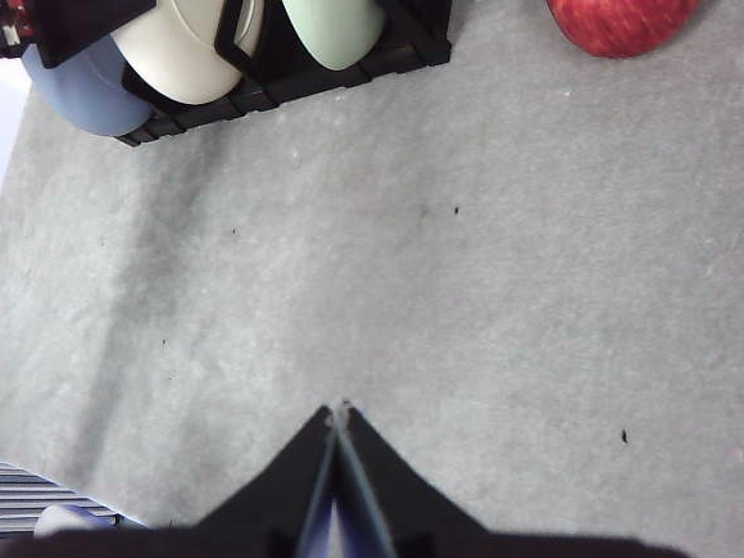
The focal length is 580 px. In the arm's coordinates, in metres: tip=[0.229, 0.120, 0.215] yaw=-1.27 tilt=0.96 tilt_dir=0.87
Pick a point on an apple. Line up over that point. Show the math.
Apple: pixel (611, 28)
Going straight down, the gripper lands at: (595, 488)
Error right in the image ≈ 0.056 m
Error up in the image ≈ 0.213 m
Image right, in the arm's axes = (cos(yaw), sin(yaw)) = (cos(-1.27), sin(-1.27)) = (0.296, -0.955)
Image up, in the arm's axes = (-sin(yaw), cos(yaw)) = (0.955, 0.296)
Move = error right · image right + error up · image up = 0.056 · (0.296, -0.955) + 0.213 · (0.955, 0.296) = (0.220, 0.010) m
Target = tip + move = (0.229, 0.120) + (0.220, 0.010) = (0.449, 0.130) m
Distance to move = √(0.220² + 0.010²) = 0.220 m
Lined up before the move (within 0.02 m)? 0.220 ≥ 0.02, so no
